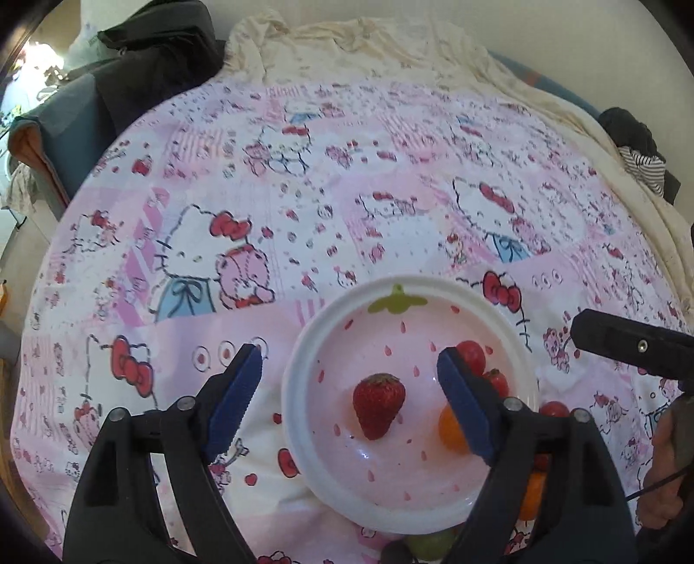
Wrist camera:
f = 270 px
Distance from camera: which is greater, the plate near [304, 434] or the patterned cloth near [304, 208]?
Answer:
The patterned cloth.
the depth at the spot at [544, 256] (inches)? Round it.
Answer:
Around 10 inches.
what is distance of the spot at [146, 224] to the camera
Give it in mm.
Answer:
Around 205 millimeters.
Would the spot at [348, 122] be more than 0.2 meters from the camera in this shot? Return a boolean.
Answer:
True
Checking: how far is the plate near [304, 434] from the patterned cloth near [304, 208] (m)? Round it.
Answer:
Around 0.21 meters.
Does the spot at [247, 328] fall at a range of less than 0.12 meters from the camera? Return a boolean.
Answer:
False
